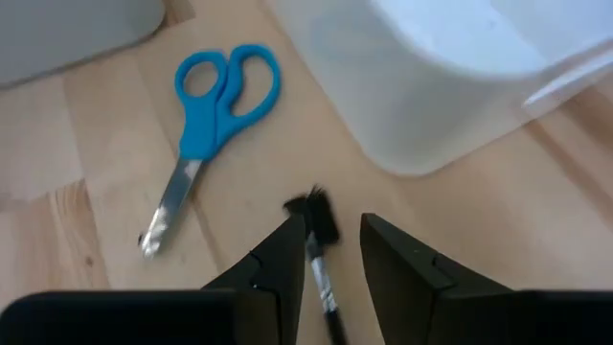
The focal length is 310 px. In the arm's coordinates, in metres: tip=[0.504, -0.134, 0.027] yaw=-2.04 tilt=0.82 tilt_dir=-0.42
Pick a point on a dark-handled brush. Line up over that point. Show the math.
Dark-handled brush: at (318, 251)
Where the gripper would land: (336, 250)
Offset right in the picture ≈ -0.008 m
Offset up in the picture ≈ -0.001 m
Picture right, in the arm's axes = (cos(yaw), sin(yaw)) = (cos(-2.04), sin(-2.04)) = (-0.452, -0.892)
Picture up, in the arm's axes = (-sin(yaw), cos(yaw)) = (0.892, -0.452)
Move = offset right × picture right + offset up × picture up = -0.008 × (-0.452, -0.892) + (-0.001) × (0.892, -0.452) = (0.003, 0.008) m
Goal = tip + move = (0.504, -0.134) + (0.003, 0.008) = (0.507, -0.126) m
Distance to move = √(0.003² + 0.008²) = 0.009 m
Lined up to begin with (within 0.02 m)? 0.009 < 0.02, so yes
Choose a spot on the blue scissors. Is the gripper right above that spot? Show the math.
Blue scissors: at (206, 110)
Where the gripper would land: (336, 250)
Offset right in the picture ≈ -0.065 m
Offset up in the picture ≈ 0.070 m
Picture right, in the arm's axes = (cos(yaw), sin(yaw)) = (cos(-2.04), sin(-2.04)) = (-0.452, -0.892)
Picture up, in the arm's axes = (-sin(yaw), cos(yaw)) = (0.892, -0.452)
Move = offset right × picture right + offset up × picture up = -0.065 × (-0.452, -0.892) + 0.070 × (0.892, -0.452) = (0.092, 0.026) m
Goal = tip + move = (0.504, -0.134) + (0.092, 0.026) = (0.596, -0.108) m
Distance to move = √(0.092² + 0.026²) = 0.096 m
Lined up (within 0.02 m)? 0.096 ≥ 0.02, so no
